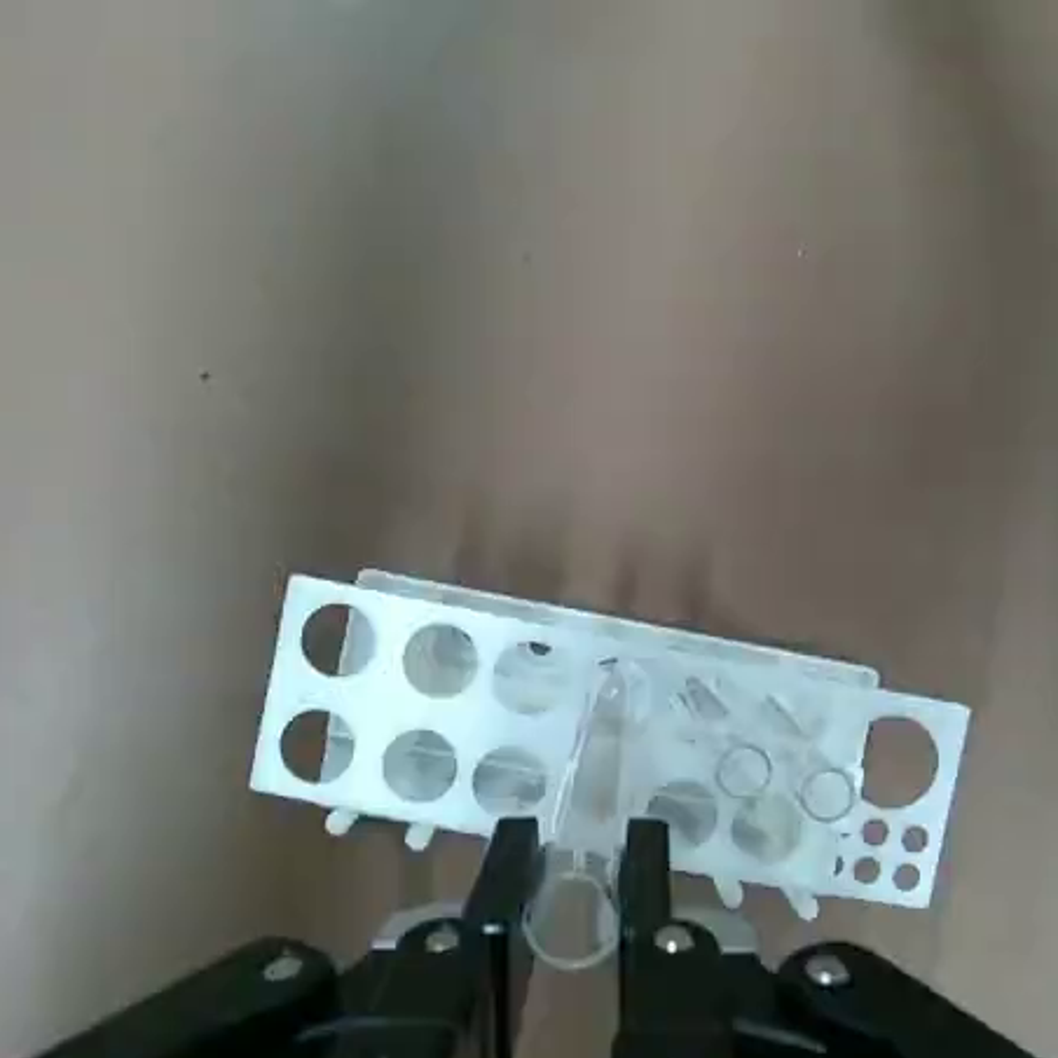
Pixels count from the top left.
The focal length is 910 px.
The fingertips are 22.8cm off the table.
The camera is 38.3cm above the table.
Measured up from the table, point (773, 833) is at 9.0cm.
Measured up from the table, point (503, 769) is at 9.4cm.
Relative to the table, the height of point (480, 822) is 9.8cm.
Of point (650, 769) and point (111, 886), point (111, 886) is lower.
